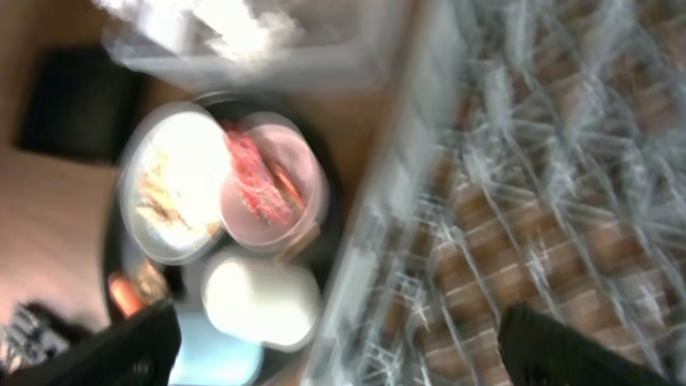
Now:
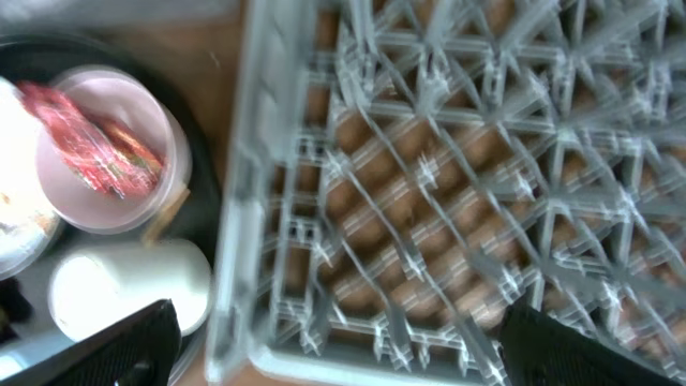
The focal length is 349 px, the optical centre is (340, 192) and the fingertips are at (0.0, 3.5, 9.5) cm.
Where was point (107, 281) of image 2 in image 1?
[244, 287]
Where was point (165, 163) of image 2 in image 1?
[307, 204]
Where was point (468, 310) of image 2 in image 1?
out of view
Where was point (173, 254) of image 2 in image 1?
[295, 280]
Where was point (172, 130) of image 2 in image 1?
[318, 180]
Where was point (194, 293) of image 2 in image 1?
[303, 317]
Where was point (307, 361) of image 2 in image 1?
out of view
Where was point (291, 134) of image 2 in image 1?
[413, 199]
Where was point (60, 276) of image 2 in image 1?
[214, 274]
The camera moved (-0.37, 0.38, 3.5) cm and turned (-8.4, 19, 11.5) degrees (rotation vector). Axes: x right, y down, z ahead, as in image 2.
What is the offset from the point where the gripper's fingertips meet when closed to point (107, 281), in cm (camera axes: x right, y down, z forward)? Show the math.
Same point in image 1: (244, 287)
Lens distortion: small, but the parallax is too slight for a reliable depth
Depth ≈ 22.0 cm
Right of the camera = (x − centre x) × depth / focal length = (107 − 340) × 22.0 / 349 = -14.7 cm
Down from the camera = (y − centre y) × depth / focal length = (281 − 192) × 22.0 / 349 = 5.6 cm
From the fingertips = (right, down, depth) − fingertips = (-14.7, 5.6, 22.0) − (0.0, 3.5, 9.5) = (-14.7, 2.1, 12.5) cm
Would closing now pinch that exact spot? no
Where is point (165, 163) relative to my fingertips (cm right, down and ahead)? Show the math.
Same point in image 1: (307, 204)
Lens distortion: small, but the parallax is too slight for a reliable depth
Depth ≈ 28.0 cm
Right of the camera = (x − centre x) × depth / focal length = (165 − 340) × 28.0 / 349 = -14.0 cm
Down from the camera = (y − centre y) × depth / focal length = (163 − 192) × 28.0 / 349 = -2.3 cm
From the fingertips = (right, down, depth) − fingertips = (-14.0, -2.3, 28.0) − (0.0, 3.5, 9.5) = (-14.0, -5.8, 18.5) cm
Would closing now pinch that exact spot? no
